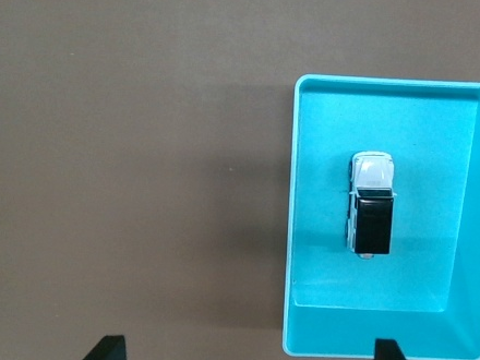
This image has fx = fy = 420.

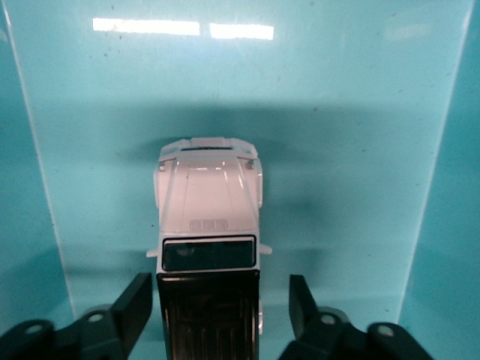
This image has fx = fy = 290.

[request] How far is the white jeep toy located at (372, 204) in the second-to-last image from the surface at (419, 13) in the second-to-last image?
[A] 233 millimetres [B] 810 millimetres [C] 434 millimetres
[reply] A
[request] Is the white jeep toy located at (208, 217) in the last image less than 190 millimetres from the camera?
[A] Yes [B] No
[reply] A
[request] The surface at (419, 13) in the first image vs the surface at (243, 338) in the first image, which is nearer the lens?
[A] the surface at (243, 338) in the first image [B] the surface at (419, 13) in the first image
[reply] B
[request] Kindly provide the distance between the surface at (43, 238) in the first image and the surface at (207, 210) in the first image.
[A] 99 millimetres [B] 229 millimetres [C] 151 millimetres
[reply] B
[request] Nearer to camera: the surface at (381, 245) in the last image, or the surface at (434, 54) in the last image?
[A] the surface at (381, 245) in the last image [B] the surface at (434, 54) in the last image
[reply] B
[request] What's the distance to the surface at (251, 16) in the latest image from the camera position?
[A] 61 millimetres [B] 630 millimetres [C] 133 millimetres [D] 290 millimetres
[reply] C
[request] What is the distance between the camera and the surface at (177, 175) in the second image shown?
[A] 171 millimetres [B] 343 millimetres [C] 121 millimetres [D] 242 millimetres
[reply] C
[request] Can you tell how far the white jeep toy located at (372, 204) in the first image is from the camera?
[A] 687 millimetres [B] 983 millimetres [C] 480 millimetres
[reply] C
